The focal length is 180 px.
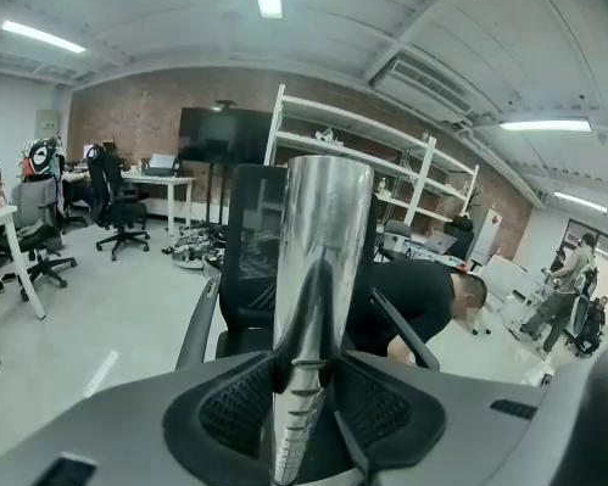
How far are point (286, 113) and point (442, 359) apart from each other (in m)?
3.477

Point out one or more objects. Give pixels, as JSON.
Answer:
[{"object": "wand", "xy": [325, 240]}]

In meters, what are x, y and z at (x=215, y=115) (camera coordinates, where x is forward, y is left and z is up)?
(2.092, 1.161, 1.715)

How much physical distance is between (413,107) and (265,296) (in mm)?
3676

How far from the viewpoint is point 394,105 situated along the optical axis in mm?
2582

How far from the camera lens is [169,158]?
2279 mm

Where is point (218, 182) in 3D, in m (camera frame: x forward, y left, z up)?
(2.673, 1.303, 0.955)

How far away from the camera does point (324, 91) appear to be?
8.192ft

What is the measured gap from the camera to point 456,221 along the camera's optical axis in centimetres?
241.9

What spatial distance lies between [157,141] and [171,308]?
2.933m

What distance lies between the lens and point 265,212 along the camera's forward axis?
0.537 meters

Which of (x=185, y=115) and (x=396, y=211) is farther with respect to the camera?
(x=396, y=211)

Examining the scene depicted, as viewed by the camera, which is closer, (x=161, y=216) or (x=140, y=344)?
(x=140, y=344)

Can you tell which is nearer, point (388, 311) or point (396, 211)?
point (388, 311)

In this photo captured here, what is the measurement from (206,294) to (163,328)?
1.018 m

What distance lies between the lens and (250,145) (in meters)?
2.282

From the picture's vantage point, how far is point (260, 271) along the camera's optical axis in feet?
1.720

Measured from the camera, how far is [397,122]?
105.35 inches
